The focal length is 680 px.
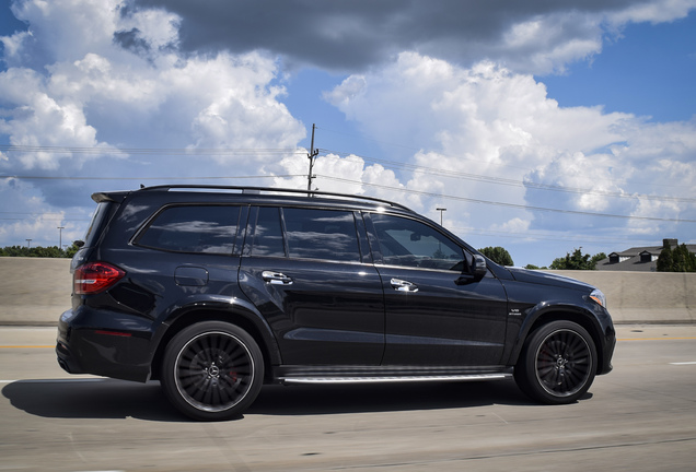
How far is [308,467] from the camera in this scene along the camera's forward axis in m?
4.26

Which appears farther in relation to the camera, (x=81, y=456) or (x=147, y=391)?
(x=147, y=391)

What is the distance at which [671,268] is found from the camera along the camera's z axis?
71.9m

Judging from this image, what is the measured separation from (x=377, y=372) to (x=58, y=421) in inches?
101

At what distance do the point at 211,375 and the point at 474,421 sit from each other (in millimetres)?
2213

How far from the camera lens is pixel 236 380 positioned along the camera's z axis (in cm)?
542

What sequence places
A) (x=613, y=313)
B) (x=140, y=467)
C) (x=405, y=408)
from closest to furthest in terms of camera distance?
1. (x=140, y=467)
2. (x=405, y=408)
3. (x=613, y=313)

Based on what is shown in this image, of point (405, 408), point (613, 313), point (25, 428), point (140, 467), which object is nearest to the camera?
point (140, 467)

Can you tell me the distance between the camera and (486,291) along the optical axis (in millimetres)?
6133

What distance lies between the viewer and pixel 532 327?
21.1 feet

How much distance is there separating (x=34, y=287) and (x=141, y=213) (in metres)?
8.62

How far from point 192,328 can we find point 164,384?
47cm

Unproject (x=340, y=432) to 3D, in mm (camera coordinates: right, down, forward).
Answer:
(-55, 1510, 5207)

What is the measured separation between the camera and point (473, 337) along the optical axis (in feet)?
19.9

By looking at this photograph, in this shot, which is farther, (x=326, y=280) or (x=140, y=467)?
(x=326, y=280)

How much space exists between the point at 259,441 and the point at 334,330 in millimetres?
1152

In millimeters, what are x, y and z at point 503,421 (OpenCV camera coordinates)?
(1312, 1561, 5699)

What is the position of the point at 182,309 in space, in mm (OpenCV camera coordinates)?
(-1299, 579, 5305)

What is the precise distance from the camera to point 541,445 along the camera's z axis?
16.1 ft

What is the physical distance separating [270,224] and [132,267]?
46.3 inches

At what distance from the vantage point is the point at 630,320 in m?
15.9

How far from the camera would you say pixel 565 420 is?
5.76 m

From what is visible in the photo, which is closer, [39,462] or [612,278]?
[39,462]
